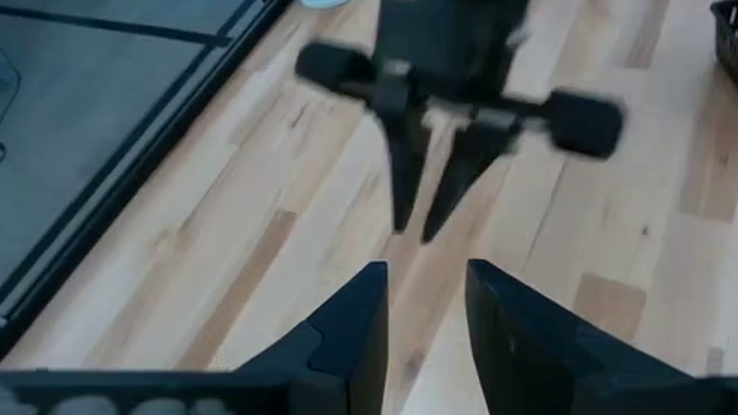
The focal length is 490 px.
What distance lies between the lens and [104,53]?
8.292 ft

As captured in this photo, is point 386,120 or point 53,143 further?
point 53,143

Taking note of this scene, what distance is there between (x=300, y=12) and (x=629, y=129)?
1.548 ft

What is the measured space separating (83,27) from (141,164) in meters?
2.715

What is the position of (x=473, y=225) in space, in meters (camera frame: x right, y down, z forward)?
(0.093, 0.016, 0.425)

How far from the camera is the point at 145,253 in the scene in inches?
20.75

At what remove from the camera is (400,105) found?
26.6cm

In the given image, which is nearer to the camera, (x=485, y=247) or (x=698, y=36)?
(x=485, y=247)

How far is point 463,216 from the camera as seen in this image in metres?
0.433

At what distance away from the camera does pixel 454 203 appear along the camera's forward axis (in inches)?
11.04

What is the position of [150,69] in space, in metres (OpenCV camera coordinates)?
(-1.029, -0.651, 2.305)

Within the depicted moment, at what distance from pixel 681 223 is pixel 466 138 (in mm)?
224

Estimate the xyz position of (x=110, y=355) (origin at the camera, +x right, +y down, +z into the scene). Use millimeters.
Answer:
(-245, 140, 469)

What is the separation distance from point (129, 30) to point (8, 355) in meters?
2.508

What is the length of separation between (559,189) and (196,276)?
355 millimetres

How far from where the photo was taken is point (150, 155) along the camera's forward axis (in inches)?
23.36

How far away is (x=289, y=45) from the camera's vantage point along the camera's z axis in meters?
0.654

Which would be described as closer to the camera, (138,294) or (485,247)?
(485,247)

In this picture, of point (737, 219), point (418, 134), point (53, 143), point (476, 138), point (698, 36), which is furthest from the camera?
point (53, 143)

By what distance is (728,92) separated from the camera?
41.8 cm

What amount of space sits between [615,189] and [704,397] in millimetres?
408

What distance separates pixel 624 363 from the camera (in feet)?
0.202

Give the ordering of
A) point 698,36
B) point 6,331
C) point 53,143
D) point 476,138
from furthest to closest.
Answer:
point 53,143, point 6,331, point 698,36, point 476,138
